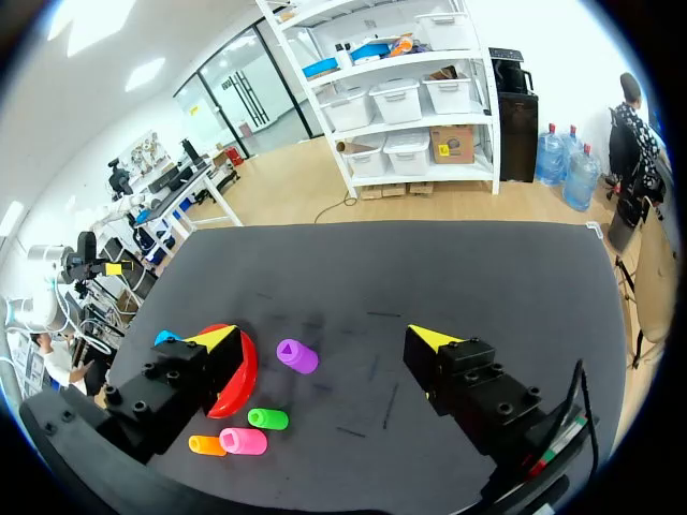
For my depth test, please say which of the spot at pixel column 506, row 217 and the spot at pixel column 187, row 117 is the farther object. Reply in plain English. The spot at pixel column 187, row 117 is deeper.
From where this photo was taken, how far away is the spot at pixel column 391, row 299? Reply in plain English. Its depth is about 0.30 meters.
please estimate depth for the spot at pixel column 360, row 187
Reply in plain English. 1.80 meters, roughly.
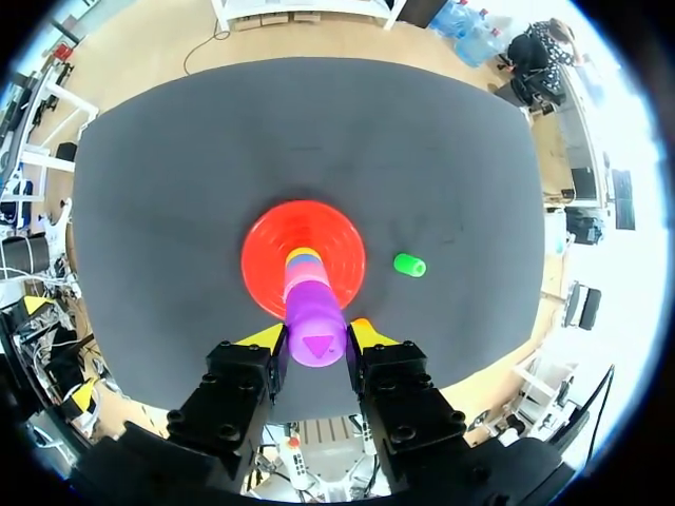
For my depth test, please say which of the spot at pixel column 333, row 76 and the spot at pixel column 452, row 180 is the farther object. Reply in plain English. The spot at pixel column 452, row 180 is deeper.
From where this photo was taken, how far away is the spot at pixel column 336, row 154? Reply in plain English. Its depth is about 0.30 meters.
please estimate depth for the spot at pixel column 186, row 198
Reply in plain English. 0.28 meters, roughly.
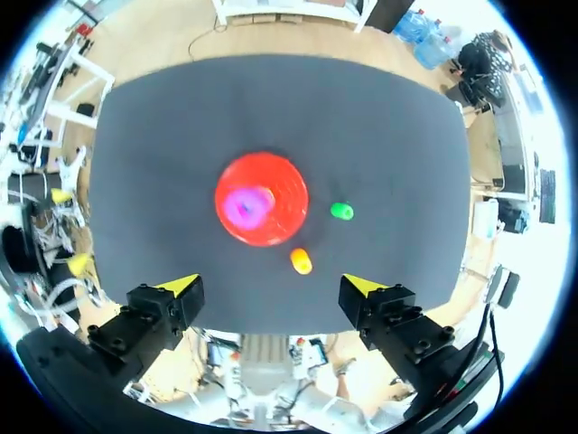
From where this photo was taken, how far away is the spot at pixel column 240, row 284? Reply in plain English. Its depth is about 0.38 meters.
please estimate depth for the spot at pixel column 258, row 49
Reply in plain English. 0.97 meters, roughly.
